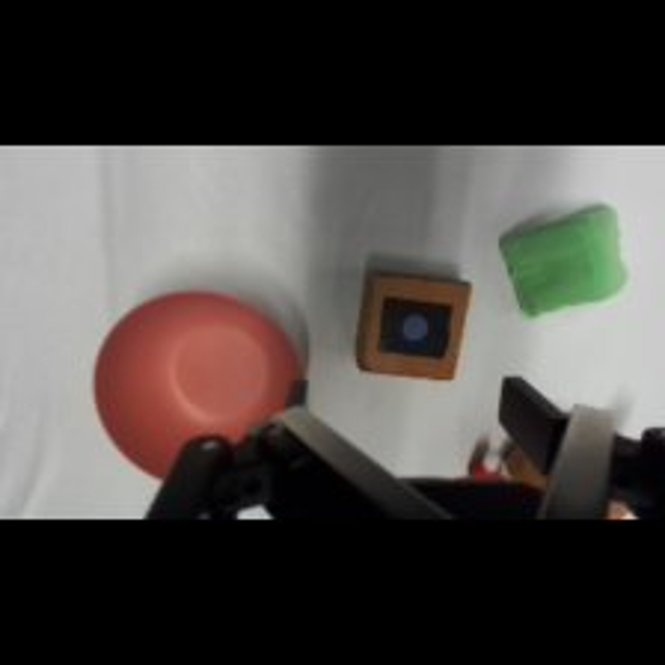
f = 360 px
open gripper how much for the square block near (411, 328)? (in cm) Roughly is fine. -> 9
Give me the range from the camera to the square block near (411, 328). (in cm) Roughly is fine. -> 31
